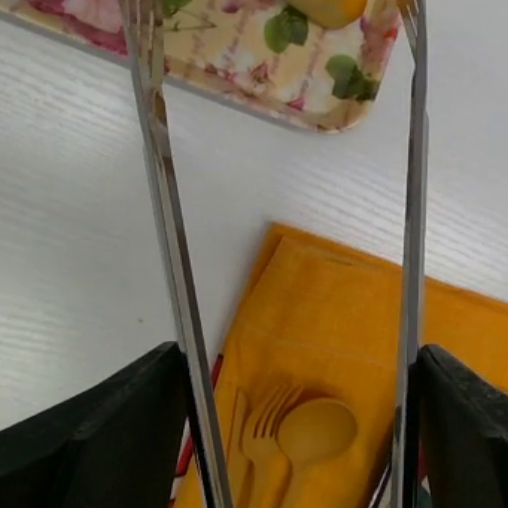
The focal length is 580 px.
Which way do you shift the gripper sideways to widen the gap between it and the flowered tray seen at (239,43)? right
gripper goes 7 centimeters forward, fingertips past the flowered tray seen at (239,43)? no
